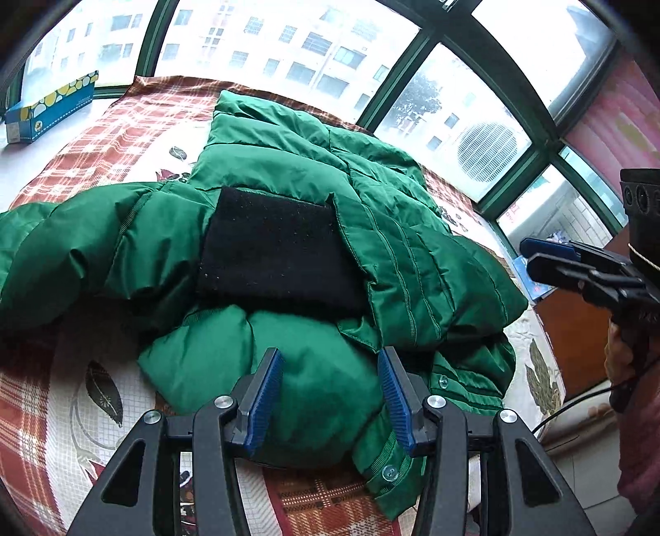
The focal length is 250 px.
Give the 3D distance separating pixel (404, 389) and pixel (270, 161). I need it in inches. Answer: 11.9 inches
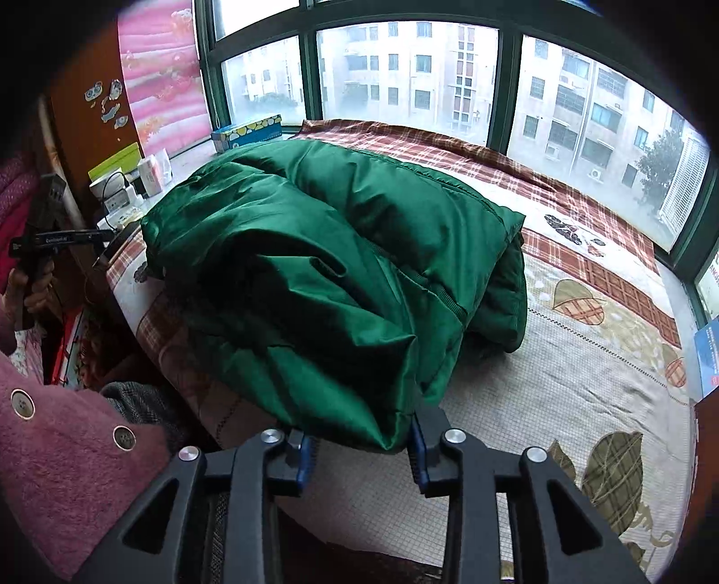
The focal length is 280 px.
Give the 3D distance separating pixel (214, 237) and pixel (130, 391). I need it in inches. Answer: 12.3 inches
